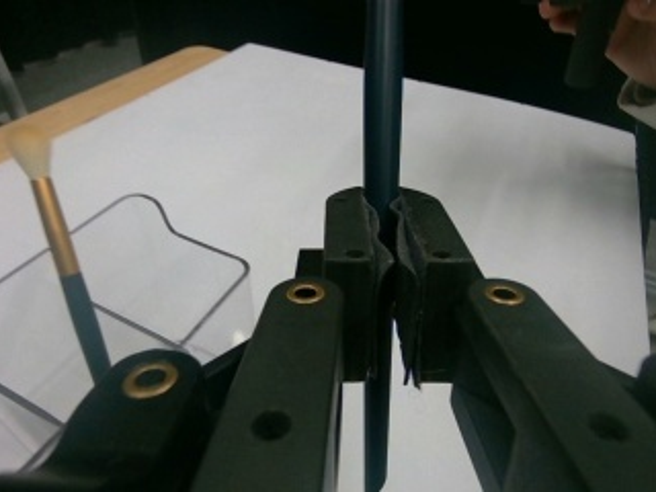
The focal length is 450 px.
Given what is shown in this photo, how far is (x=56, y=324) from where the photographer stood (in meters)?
0.176

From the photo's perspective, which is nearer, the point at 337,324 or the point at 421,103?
the point at 337,324

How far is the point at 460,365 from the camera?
8.0 cm

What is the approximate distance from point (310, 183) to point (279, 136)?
85 mm

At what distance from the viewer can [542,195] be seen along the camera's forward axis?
378mm

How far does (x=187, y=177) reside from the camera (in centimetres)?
38.0

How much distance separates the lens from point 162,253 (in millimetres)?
201

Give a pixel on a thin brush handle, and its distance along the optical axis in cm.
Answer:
(384,124), 8.8 cm

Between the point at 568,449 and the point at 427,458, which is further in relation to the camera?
the point at 427,458

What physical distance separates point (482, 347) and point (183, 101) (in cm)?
48.9

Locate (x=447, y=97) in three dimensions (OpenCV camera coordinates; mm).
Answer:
(142, -175, 518)

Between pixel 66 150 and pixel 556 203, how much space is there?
43.0 cm

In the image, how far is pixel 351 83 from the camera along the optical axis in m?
0.539

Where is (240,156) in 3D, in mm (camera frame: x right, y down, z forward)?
(-78, -81, 407)

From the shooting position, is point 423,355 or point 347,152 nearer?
point 423,355

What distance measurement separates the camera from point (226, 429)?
50mm

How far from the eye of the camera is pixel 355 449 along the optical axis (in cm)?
21.3

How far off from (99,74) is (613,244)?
2.317m
